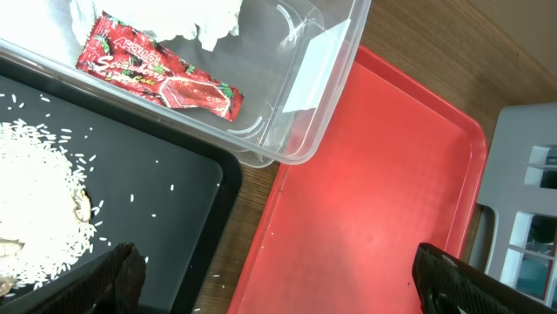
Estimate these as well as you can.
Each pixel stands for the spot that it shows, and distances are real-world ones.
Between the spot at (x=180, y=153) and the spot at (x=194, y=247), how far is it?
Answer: Close to 9.1 cm.
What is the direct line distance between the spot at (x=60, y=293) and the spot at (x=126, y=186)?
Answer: Straight line: 20.5 cm.
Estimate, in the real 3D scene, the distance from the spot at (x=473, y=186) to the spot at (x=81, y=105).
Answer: Close to 48.6 cm.
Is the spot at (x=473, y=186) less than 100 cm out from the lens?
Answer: yes
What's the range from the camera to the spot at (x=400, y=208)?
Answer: I'd estimate 36.5 cm.
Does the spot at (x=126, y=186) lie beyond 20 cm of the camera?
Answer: yes
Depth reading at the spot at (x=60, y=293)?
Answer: Its depth is about 6.2 cm.
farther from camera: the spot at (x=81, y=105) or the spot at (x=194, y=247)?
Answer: The spot at (x=194, y=247), by depth.
